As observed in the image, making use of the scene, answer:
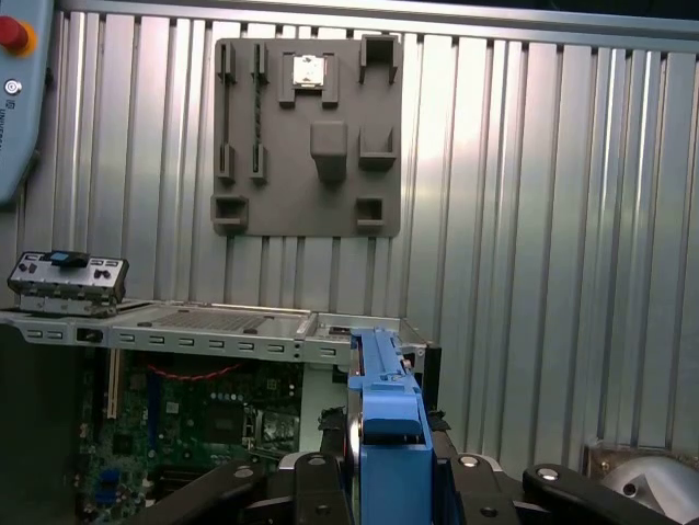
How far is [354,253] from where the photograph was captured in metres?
0.488

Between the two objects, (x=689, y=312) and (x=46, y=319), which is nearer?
(x=46, y=319)

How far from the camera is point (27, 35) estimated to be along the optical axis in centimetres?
44.7

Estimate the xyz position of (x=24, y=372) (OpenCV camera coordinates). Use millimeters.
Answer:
(-276, 93, 363)

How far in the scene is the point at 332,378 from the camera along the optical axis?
0.329 meters

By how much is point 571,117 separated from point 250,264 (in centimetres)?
40.1

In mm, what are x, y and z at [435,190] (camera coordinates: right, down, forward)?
(97, -81, 490)

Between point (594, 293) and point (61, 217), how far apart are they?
0.611m

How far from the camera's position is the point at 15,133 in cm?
45.0

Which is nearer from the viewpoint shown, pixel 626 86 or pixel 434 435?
pixel 434 435

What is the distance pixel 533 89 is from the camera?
49.2 centimetres

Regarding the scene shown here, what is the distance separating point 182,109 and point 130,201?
0.119 m

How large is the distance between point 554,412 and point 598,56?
40.9cm

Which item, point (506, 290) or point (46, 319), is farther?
point (506, 290)

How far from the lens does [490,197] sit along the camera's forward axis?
49.0 centimetres

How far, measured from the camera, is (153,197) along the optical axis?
0.488 m

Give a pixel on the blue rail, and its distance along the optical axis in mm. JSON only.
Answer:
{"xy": [388, 421], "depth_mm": 123}

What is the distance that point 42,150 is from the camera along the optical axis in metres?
0.485
